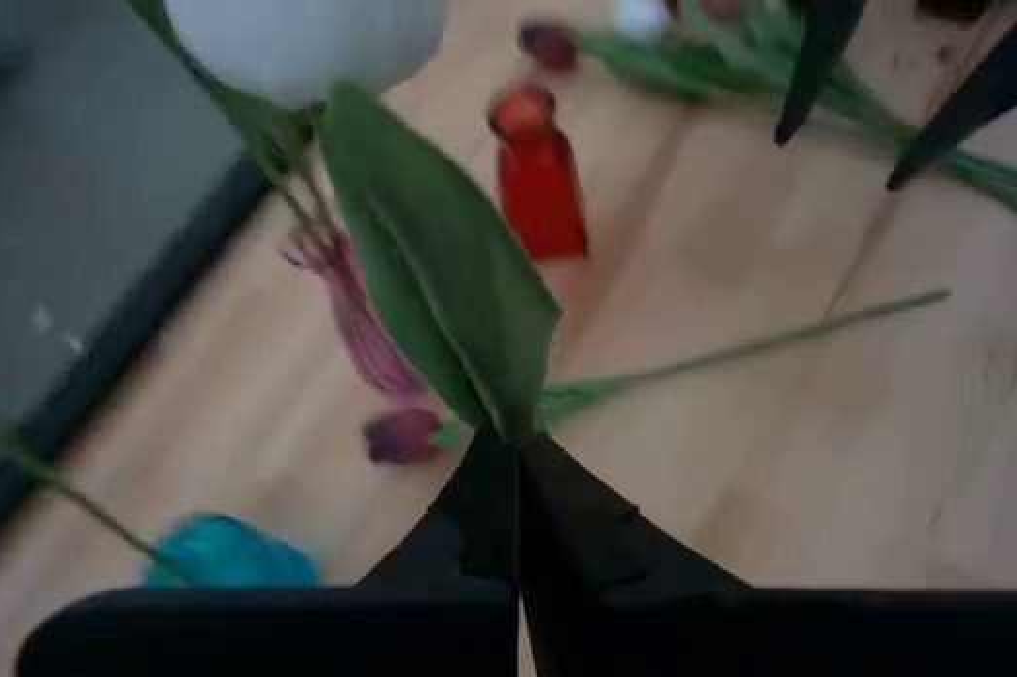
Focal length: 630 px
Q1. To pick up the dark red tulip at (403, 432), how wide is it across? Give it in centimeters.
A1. Around 4.2 cm, I'd say.

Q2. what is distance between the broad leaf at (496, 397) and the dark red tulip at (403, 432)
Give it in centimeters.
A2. 27.2 cm

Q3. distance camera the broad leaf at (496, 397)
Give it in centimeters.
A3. The depth is 10.3 cm.

